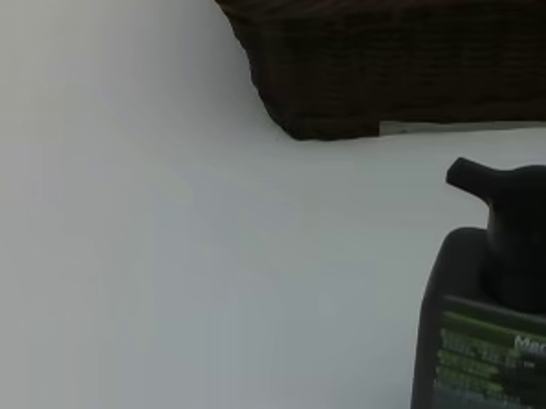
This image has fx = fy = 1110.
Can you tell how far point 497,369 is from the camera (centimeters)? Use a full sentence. Seen from the camera, point 497,369 lies at a depth of 35.9 cm.
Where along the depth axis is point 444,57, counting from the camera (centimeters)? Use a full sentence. Point 444,57 has a depth from the camera of 50.1 cm.
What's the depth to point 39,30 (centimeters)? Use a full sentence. In camera coordinates, point 39,30 has a depth of 60.7 cm.
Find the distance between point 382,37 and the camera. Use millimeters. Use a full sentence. The range from the camera to point 382,37 is 486 mm.
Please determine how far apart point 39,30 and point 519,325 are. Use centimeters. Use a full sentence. Taking depth into account, point 39,30 and point 519,325 are 35.6 cm apart.
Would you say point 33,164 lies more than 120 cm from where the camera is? No
